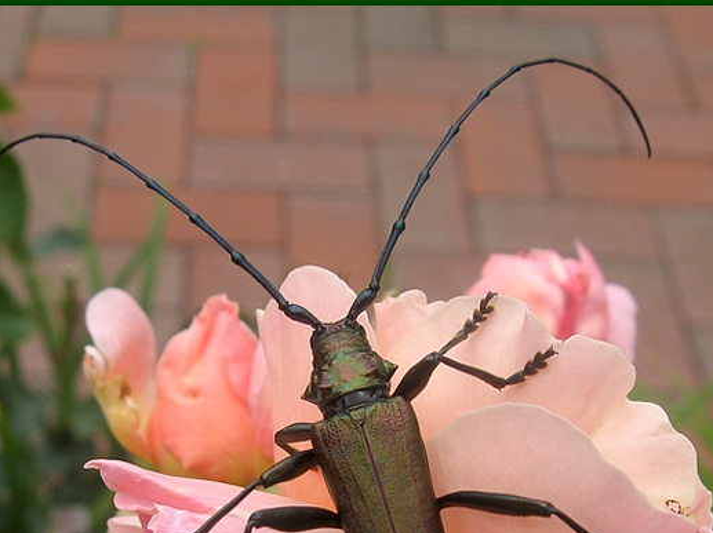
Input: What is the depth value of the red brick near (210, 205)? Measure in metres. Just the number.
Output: 1.66
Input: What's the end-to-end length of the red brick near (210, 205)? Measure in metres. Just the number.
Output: 0.19
